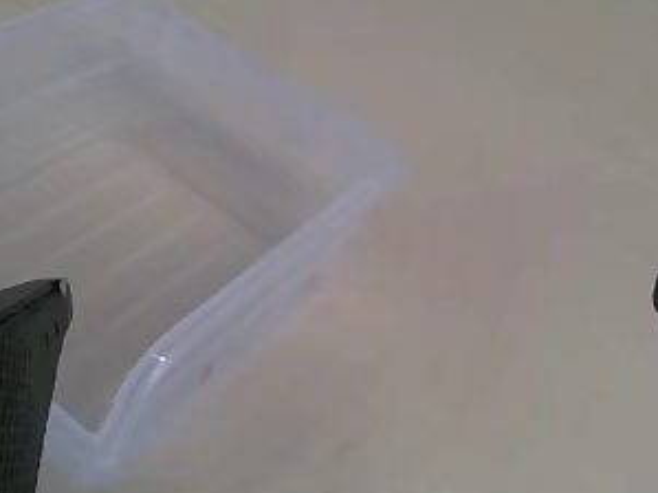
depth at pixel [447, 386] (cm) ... 24.1
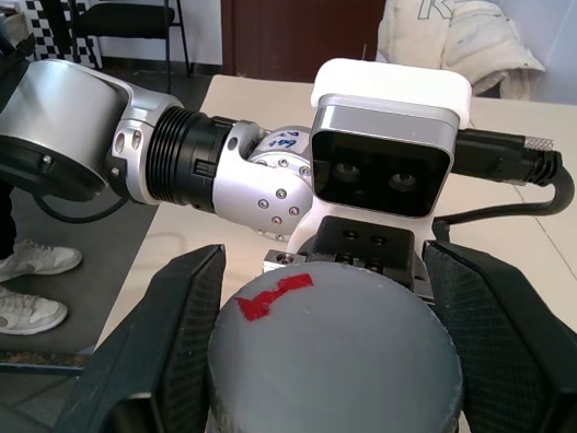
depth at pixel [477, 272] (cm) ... 7.9
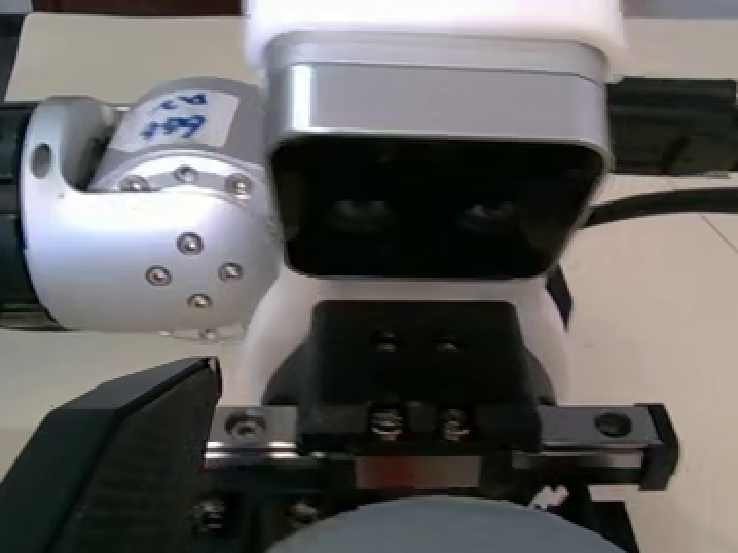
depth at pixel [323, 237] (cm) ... 11.0
